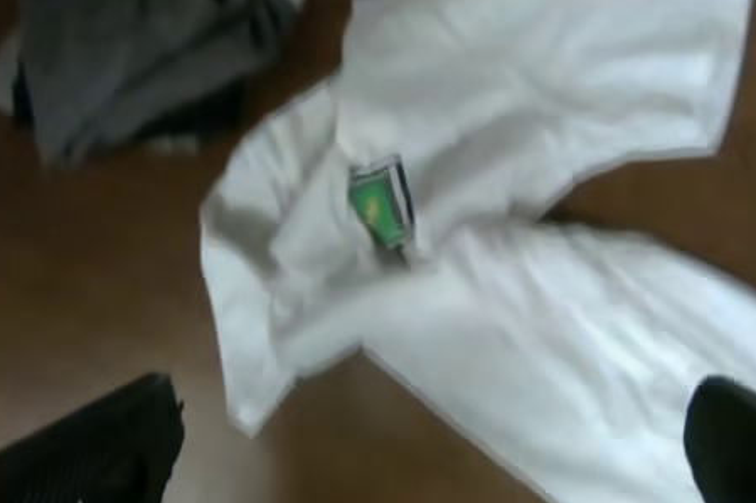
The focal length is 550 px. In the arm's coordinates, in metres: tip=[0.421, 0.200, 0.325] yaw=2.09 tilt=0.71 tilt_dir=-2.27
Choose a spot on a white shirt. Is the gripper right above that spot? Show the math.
White shirt: at (522, 238)
Going straight down, the gripper lands at: (560, 348)
Offset right in the image ~ -0.022 m
Offset up in the image ~ 0.077 m
Image right, in the arm's axes = (cos(yaw), sin(yaw)) = (cos(2.09), sin(2.09)) = (-0.496, 0.868)
Image up, in the arm's axes = (-sin(yaw), cos(yaw)) = (-0.868, -0.496)
Move = offset right * image right + offset up * image up = -0.022 * (-0.496, 0.868) + 0.077 * (-0.868, -0.496) = (-0.056, -0.057) m
New position = tip + move = (0.421, 0.200) + (-0.056, -0.057) = (0.365, 0.143) m
Length of the move = sqrt((-0.056)**2 + (-0.057)**2) = 0.080 m
Lined up (within 0.02 m)? 0.080 >= 0.02, so no
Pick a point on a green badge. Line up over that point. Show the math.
Green badge: at (383, 195)
Going straight down, the gripper lands at: (560, 348)
Offset right in the image ~ -0.138 m
Offset up in the image ~ 0.120 m
Image right, in the arm's axes = (cos(yaw), sin(yaw)) = (cos(2.09), sin(2.09)) = (-0.496, 0.868)
Image up, in the arm's axes = (-sin(yaw), cos(yaw)) = (-0.868, -0.496)
Move = offset right * image right + offset up * image up = -0.138 * (-0.496, 0.868) + 0.120 * (-0.868, -0.496) = (-0.036, -0.179) m
New position = tip + move = (0.421, 0.200) + (-0.036, -0.179) = (0.385, 0.021) m
Length of the move = sqrt((-0.036)**2 + (-0.179)**2) = 0.183 m
Lined up before moving (within 0.02 m)? 0.183 >= 0.02, so no
